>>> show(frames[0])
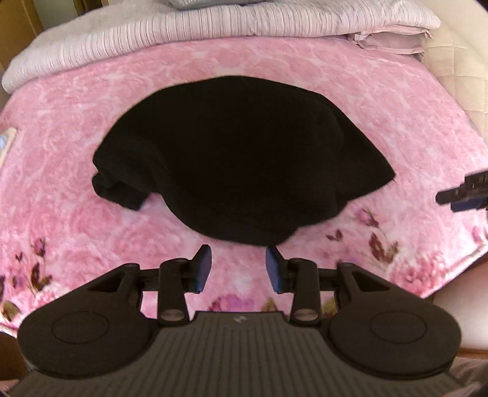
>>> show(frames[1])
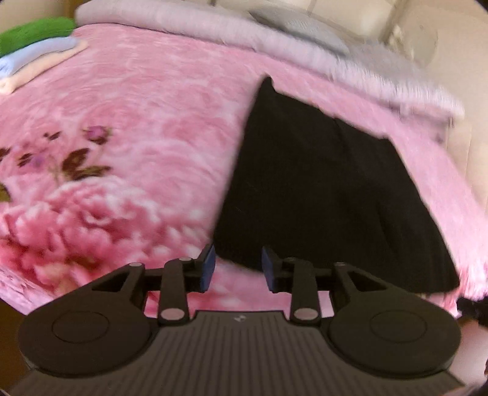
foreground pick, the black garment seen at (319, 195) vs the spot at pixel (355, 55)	black garment seen at (319, 195)
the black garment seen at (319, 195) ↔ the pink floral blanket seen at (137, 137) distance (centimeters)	25.5
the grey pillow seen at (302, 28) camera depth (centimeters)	70.8
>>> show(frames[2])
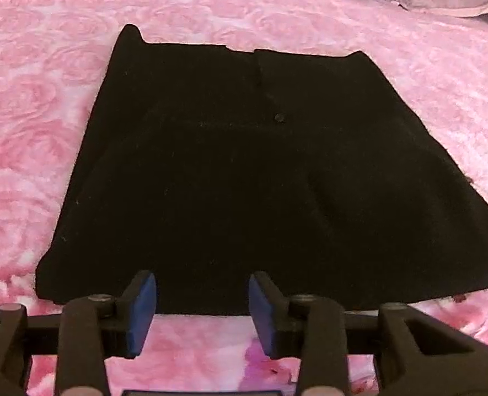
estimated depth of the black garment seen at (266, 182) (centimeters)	38.4
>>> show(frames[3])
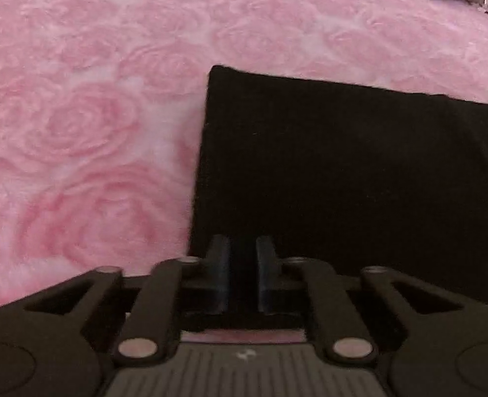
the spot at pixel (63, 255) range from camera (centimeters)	19.9
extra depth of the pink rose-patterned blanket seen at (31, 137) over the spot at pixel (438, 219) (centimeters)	5.6
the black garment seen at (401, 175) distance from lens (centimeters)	24.1
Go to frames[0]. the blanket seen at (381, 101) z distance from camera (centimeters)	53.4
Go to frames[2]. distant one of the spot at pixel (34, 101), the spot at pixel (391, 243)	spot at pixel (34, 101)
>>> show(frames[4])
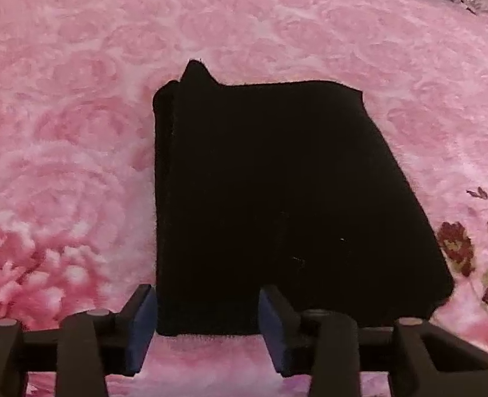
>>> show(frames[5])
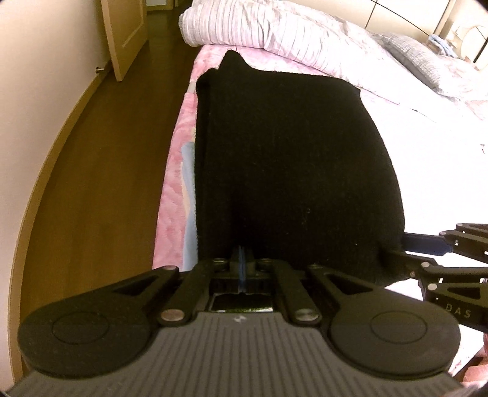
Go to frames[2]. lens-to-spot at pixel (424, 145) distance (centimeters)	47.3
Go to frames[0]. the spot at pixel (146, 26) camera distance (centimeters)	55.1
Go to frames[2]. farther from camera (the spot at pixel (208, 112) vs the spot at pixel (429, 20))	spot at pixel (429, 20)
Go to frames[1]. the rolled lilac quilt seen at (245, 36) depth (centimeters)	68.3
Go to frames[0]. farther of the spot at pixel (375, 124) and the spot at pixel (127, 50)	spot at pixel (127, 50)
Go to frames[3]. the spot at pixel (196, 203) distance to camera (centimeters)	21.7
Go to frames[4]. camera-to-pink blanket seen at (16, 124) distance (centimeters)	40.1
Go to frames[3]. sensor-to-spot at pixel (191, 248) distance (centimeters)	19.9
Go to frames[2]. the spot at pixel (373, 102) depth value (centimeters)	54.1
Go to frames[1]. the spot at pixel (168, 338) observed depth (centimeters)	5.0
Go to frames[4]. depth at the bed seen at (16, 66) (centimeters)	49.4
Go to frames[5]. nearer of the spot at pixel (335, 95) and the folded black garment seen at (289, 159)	folded black garment seen at (289, 159)
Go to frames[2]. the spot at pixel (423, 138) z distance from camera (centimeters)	49.1
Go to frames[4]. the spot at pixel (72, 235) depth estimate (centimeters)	31.1
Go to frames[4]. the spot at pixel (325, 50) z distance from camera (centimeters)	63.8
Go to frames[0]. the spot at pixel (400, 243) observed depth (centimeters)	33.9
